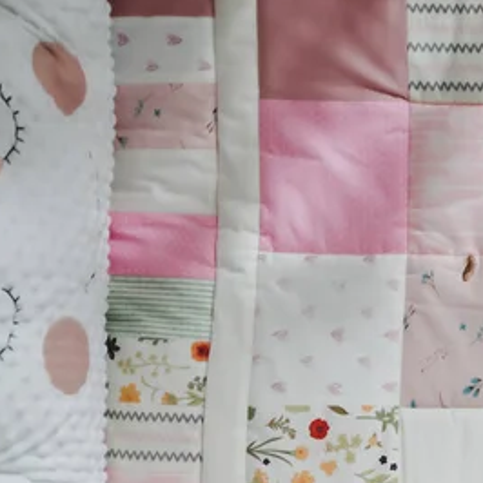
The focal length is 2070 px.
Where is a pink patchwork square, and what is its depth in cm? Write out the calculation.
Pixel: (333, 177)
Opposite edges: (305, 102), (360, 253)
Size in the image = √((360 − 305)² + (253 − 102)²) = 161 px
Physical size ≈ 13.4 cm
Depth = focal length × physical size / size in the image = 2070 × 13.4 / 161 = 172.3 cm
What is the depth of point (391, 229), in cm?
173.2
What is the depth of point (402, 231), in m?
1.733
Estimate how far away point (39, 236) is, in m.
1.633
